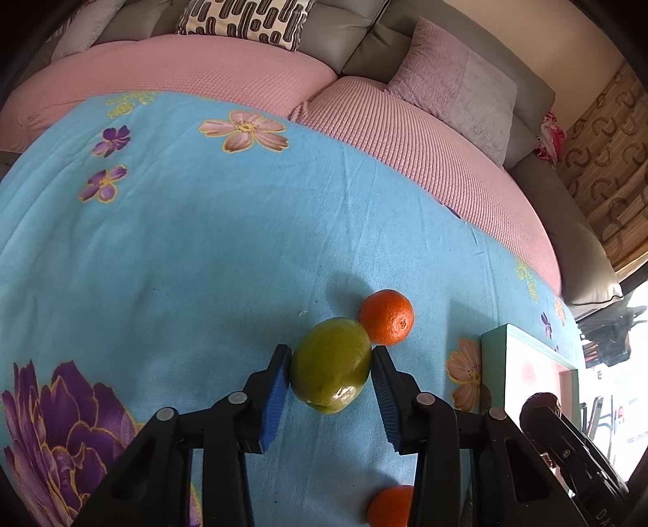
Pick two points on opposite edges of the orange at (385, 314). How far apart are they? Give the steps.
Physical size ≈ 3.5 cm
Edges: (373, 293), (402, 341)
Apparent size = sqrt((402 - 373)^2 + (341 - 293)^2) = 56 px
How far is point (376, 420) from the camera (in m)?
0.133
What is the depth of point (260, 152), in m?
0.186
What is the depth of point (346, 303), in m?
0.160
